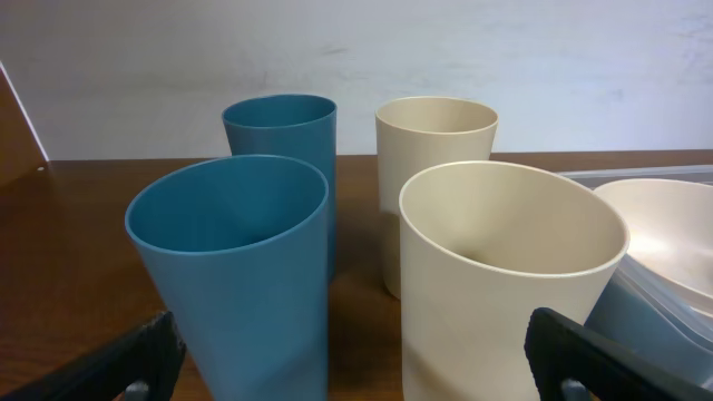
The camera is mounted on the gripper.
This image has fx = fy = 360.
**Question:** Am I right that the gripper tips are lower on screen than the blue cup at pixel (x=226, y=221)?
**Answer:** Yes

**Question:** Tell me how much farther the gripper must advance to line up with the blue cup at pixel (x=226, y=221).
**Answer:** Roughly 0.111 m

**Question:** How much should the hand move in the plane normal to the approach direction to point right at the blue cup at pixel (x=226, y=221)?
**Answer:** Left: 0.075 m, then down: 0.030 m

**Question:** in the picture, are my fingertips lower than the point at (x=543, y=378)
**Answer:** No

